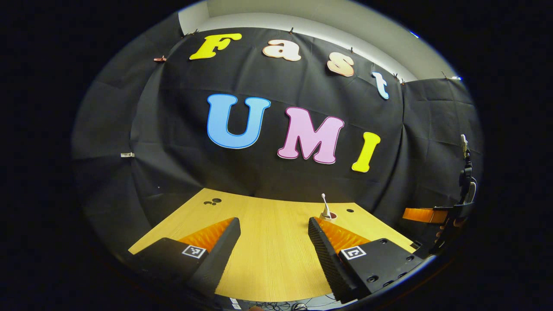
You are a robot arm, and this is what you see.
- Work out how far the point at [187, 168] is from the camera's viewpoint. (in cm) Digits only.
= 69.6
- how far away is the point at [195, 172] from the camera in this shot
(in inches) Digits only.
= 28.0
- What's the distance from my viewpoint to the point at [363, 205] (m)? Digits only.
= 0.848
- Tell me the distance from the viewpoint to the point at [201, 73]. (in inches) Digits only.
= 21.7
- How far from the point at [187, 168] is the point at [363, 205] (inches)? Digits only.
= 49.1
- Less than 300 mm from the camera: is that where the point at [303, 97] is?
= no
